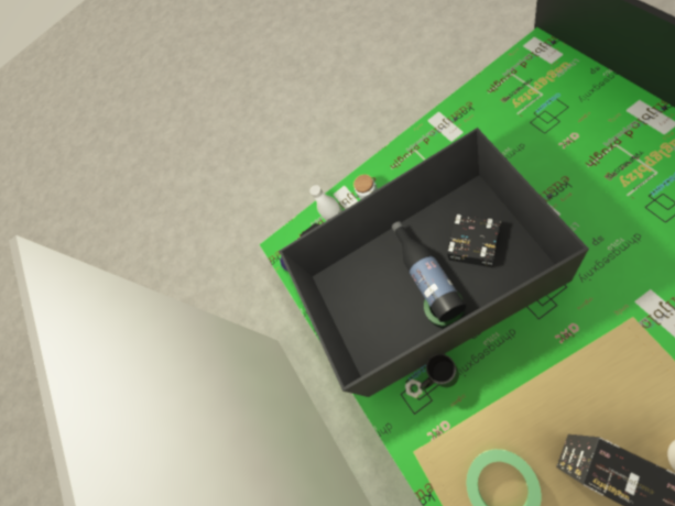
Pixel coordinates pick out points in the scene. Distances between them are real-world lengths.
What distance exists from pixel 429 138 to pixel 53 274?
3.610 ft

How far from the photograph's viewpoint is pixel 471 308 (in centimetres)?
110.8

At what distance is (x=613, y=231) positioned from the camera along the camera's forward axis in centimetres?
106.4

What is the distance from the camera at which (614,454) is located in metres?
0.469

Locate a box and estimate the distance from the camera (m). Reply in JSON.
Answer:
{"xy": [474, 240], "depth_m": 1.115}

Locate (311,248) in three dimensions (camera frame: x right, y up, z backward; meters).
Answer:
(-0.072, 0.014, -1.161)

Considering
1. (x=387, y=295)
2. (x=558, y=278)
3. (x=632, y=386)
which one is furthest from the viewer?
(x=387, y=295)

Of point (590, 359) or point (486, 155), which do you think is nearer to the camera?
point (590, 359)

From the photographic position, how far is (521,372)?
1018 mm

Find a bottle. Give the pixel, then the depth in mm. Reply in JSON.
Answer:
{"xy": [429, 277], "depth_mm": 1048}

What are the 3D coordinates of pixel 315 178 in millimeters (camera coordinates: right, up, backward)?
(-122, 417, -2354)

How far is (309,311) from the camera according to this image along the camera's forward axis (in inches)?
40.32

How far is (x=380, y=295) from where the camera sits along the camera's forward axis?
1.204 m

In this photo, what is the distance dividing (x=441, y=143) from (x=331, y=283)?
0.561 metres

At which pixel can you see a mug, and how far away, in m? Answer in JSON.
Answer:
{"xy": [441, 372], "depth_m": 1.074}

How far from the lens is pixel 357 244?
1259mm

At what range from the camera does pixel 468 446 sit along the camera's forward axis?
28.40 inches

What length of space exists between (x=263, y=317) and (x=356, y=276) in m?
1.019

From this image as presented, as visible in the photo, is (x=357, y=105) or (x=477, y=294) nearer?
(x=477, y=294)

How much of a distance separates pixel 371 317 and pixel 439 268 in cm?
24.9
